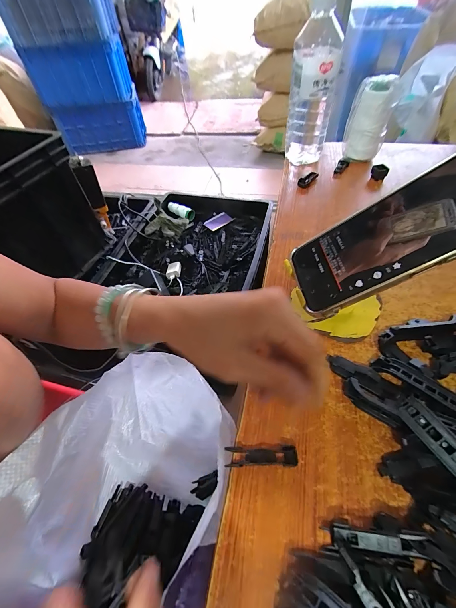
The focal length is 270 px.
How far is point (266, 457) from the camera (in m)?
0.211
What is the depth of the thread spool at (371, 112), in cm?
46.5
